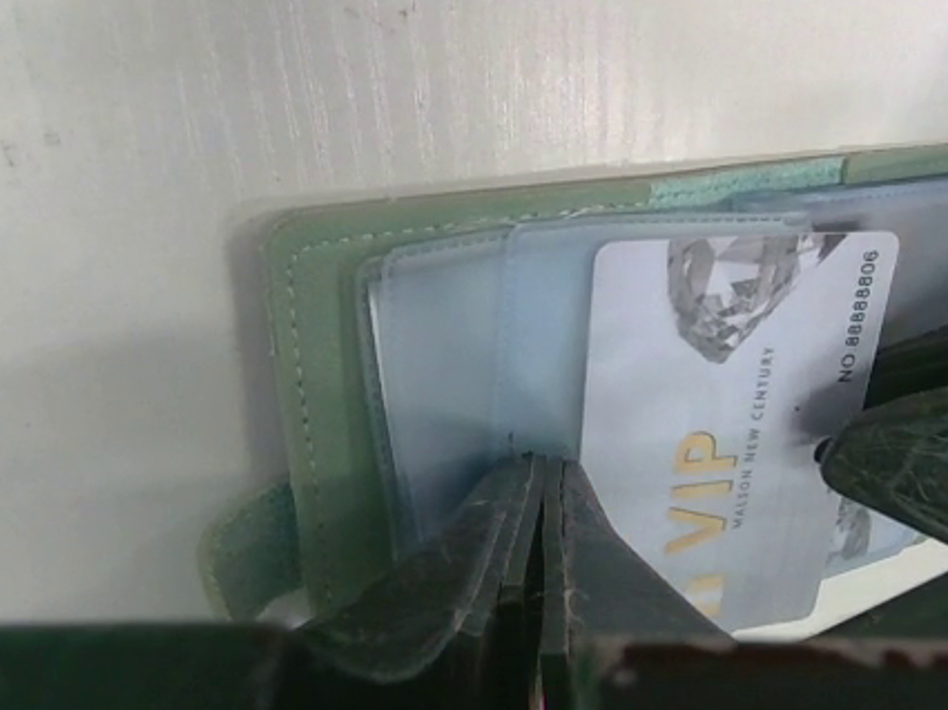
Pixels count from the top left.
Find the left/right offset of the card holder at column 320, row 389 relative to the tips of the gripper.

About 1.2 in left.

